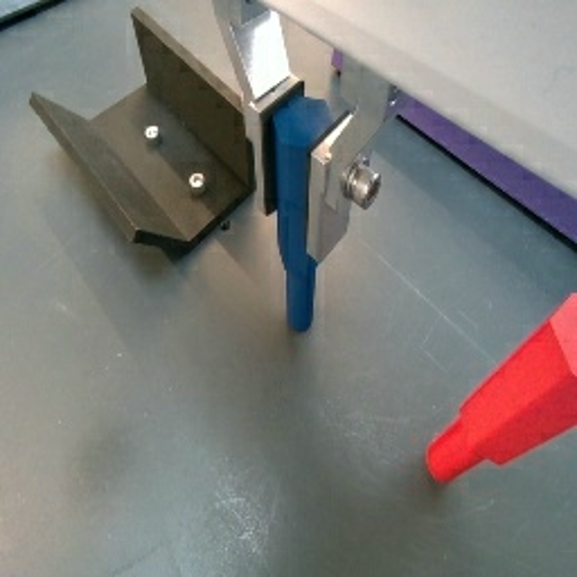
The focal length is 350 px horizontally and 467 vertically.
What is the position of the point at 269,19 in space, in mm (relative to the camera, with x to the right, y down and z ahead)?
(-4, -70, 121)

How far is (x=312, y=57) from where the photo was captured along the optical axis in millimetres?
309

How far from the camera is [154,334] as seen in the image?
0.198 metres

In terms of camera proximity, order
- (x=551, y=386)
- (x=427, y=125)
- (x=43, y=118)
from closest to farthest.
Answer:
1. (x=551, y=386)
2. (x=43, y=118)
3. (x=427, y=125)

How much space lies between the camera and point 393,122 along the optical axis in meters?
0.275

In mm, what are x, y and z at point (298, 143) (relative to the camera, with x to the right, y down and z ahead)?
(6, -37, 118)

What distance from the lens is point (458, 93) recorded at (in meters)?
0.067

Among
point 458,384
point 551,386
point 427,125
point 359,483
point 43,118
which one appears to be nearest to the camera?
point 551,386

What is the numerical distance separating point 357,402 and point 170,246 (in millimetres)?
124

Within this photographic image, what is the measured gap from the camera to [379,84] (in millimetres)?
94

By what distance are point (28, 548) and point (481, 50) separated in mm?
210

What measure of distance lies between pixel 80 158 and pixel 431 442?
0.225 metres

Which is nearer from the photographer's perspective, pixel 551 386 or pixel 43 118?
pixel 551 386

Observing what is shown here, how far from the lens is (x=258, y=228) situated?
0.230 meters

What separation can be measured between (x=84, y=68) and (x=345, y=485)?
1.041ft

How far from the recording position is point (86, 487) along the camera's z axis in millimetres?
165

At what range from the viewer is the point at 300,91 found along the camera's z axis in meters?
0.133

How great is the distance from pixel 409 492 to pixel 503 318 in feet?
0.330

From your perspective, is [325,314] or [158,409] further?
[325,314]

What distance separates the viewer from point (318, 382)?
0.189 metres

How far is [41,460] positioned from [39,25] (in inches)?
12.06

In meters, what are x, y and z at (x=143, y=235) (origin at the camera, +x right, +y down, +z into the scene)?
(-0.073, -0.021, 0.185)

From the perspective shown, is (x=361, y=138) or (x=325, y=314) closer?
(x=361, y=138)
